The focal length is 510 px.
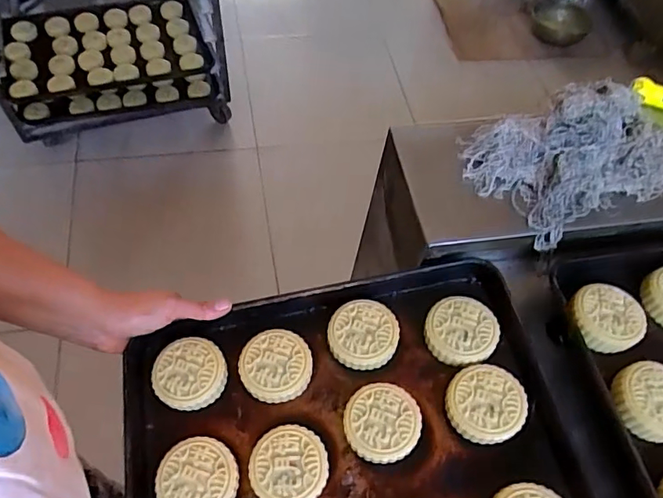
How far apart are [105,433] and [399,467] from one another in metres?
0.589

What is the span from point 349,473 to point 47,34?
1.627 meters

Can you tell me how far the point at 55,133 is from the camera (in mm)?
1613

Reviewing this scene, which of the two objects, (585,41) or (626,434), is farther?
(585,41)

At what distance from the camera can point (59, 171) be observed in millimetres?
1672

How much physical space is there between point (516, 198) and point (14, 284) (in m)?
0.513

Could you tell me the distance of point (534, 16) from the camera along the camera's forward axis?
249.4 cm

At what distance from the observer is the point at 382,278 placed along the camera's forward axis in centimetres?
54.3

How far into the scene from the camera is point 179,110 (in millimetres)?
1625

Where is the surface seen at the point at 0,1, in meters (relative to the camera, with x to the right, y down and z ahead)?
(-0.998, -0.744, 1.536)

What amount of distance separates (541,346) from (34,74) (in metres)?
1.529

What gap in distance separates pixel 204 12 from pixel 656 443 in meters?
1.437

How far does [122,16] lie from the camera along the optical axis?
5.182 ft

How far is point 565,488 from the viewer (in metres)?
0.441

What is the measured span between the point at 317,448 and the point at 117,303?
0.224 meters

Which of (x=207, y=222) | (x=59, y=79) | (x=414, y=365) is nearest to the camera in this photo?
(x=414, y=365)

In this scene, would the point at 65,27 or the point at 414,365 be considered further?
the point at 65,27

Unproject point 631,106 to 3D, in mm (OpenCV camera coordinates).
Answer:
(345, -164, 597)

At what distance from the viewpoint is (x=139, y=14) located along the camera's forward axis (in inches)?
62.73

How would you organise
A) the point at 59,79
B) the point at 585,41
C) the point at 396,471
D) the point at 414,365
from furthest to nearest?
the point at 585,41 > the point at 59,79 > the point at 414,365 > the point at 396,471

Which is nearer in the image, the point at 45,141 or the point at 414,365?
the point at 414,365

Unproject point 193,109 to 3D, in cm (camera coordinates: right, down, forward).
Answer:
(-45.8, -45.9, 168.5)

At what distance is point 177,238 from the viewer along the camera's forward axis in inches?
73.32
